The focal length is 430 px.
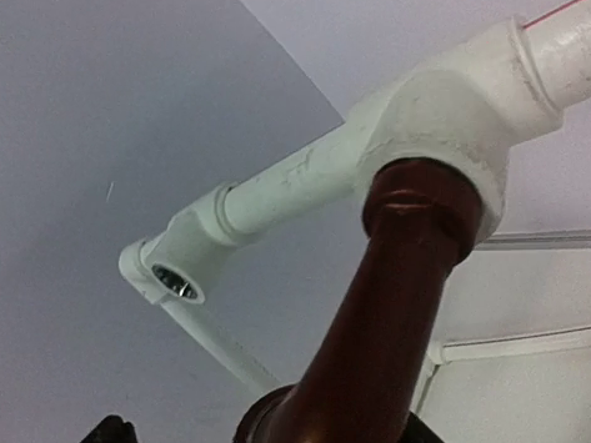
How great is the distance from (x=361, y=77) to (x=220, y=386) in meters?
0.522

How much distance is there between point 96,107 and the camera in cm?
55.1

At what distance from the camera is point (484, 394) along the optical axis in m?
0.457

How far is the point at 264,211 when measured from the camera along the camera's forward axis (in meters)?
0.187

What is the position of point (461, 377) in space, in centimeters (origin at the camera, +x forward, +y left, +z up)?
(50.5, -21.7, -19.9)

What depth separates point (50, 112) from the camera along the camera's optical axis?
1.699 ft

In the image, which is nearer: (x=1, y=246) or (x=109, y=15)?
(x=1, y=246)

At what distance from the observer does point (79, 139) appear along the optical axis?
53.7cm

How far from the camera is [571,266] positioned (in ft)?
1.670

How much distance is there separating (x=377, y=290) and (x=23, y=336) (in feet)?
1.842

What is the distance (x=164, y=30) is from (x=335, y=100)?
1.020ft

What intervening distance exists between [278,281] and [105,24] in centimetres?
48.1

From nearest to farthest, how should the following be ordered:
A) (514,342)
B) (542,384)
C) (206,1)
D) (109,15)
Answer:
(542,384) → (514,342) → (109,15) → (206,1)

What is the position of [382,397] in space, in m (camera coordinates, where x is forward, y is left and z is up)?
(0.077, -0.017, -0.034)

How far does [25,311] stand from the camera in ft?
1.591

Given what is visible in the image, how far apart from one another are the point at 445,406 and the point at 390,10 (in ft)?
1.671

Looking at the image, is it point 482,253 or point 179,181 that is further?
point 482,253

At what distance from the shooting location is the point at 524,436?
375mm

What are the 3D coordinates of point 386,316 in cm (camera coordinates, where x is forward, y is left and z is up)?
(8.6, -1.9, -1.9)

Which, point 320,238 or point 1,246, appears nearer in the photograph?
point 1,246

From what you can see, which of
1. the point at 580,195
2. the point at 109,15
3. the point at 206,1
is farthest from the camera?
the point at 206,1

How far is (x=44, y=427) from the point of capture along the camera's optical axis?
0.479 meters

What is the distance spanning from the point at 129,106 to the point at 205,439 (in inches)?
20.26
